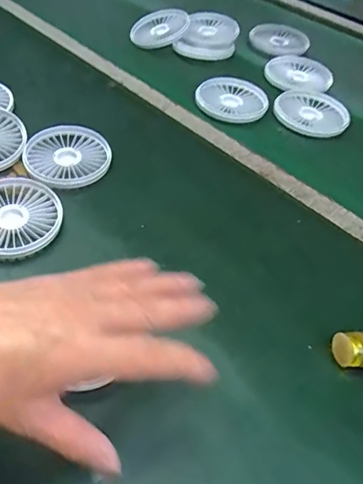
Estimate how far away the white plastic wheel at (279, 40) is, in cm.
73.2
